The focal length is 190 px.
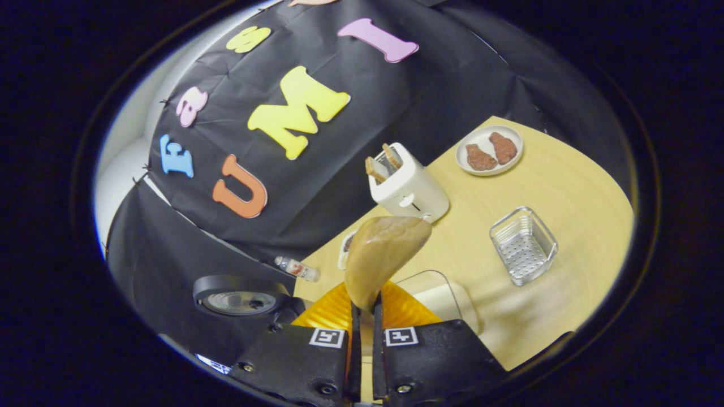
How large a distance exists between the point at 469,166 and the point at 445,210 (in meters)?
0.17

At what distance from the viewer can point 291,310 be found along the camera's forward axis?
1.083ft

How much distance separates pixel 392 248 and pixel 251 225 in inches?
38.48

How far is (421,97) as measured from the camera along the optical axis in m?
0.55

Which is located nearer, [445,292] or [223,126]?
[445,292]

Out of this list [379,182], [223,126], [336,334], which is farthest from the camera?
[223,126]

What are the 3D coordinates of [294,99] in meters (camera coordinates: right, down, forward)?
(-0.264, -0.478, 0.560)

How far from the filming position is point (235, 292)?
0.834 feet

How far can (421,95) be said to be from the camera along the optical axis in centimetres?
54.3

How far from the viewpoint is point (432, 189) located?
1.200ft

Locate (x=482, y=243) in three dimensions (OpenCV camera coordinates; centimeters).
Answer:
(23.8, 8.2, 29.9)

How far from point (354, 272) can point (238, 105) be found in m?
0.88

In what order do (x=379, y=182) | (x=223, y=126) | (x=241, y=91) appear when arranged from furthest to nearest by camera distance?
(x=223, y=126)
(x=241, y=91)
(x=379, y=182)

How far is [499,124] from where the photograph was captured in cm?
40.8

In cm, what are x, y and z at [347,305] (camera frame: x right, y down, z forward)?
(-0.9, 7.0, 9.9)

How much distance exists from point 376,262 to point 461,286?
0.938ft

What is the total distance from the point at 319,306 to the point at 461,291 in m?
0.28

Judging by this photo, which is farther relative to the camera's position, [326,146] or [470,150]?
[326,146]

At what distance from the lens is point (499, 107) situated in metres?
0.52

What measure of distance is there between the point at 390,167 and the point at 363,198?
337 mm

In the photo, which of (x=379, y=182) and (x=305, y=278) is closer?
(x=379, y=182)

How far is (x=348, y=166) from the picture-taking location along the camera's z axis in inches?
27.91

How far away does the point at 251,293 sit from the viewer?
27.5 centimetres
